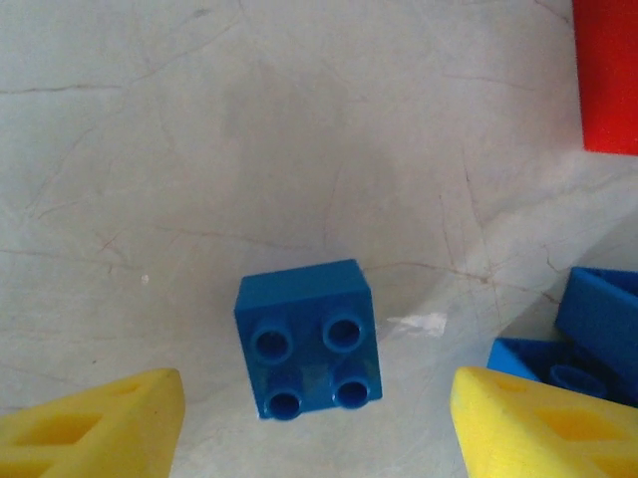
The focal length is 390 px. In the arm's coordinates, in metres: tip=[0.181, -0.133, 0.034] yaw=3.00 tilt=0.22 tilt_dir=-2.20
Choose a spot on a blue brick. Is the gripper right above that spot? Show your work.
Blue brick: at (304, 319)
Where the gripper would land: (315, 381)
Error right in the image ≈ -0.003 m
Error up in the image ≈ 0.018 m
Image right, in the arm's axes = (cos(yaw), sin(yaw)) = (cos(3.00), sin(3.00)) = (-0.990, 0.141)
Image up, in the arm's axes = (-sin(yaw), cos(yaw)) = (-0.141, -0.990)
Move = error right × image right + error up × image up = -0.003 × (-0.990, 0.141) + 0.018 × (-0.141, -0.990) = (0.000, -0.018) m
New position = tip + move = (0.181, -0.133) + (0.000, -0.018) = (0.181, -0.151) m
Length of the move = √(0.000² + (-0.018)²) = 0.018 m
Lined up (within 0.02 m)? 0.018 < 0.02, so yes
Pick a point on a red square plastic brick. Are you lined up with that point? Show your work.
Red square plastic brick: at (605, 24)
Where the gripper would land: (315, 381)
Error right in the image ≈ 0.064 m
Error up in the image ≈ 0.081 m
Image right, in the arm's axes = (cos(yaw), sin(yaw)) = (cos(3.00), sin(3.00)) = (-0.990, 0.141)
Image up, in the arm's axes = (-sin(yaw), cos(yaw)) = (-0.141, -0.990)
Move = error right × image right + error up × image up = 0.064 × (-0.990, 0.141) + 0.081 × (-0.141, -0.990) = (-0.075, -0.071) m
New position = tip + move = (0.181, -0.133) + (-0.075, -0.071) = (0.106, -0.204) m
Length of the move = √((-0.075)² + (-0.071)²) = 0.103 m
Lined up (within 0.02 m)? 0.103 ≥ 0.02, so no
